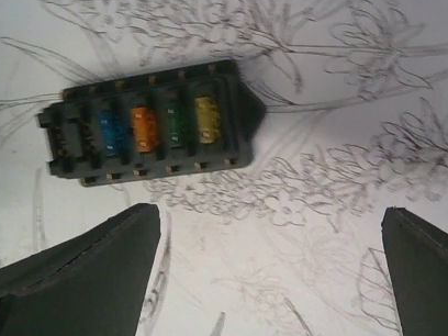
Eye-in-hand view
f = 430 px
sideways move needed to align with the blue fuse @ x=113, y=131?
6.7 cm left or so.
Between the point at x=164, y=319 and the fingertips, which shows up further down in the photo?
The point at x=164, y=319 is further down in the photo.
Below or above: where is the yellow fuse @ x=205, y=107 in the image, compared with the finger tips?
In the image, the yellow fuse @ x=205, y=107 is above the finger tips.
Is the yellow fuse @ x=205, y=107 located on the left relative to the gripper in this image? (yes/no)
Yes
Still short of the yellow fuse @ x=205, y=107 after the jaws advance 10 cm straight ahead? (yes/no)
No
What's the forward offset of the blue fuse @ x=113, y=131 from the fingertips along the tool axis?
Around 5.2 cm forward.
